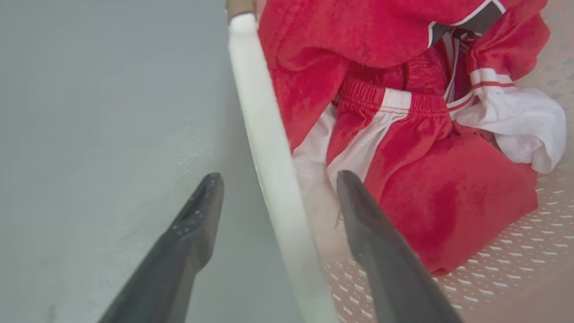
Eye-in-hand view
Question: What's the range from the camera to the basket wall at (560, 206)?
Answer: About 23.3 cm.

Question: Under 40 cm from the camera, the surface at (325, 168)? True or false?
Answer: True.

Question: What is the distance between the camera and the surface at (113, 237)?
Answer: About 24.5 cm.

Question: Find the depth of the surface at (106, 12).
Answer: About 25.3 cm.

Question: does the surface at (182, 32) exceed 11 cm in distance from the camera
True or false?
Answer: True.

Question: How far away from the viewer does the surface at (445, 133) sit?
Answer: About 23.7 cm.

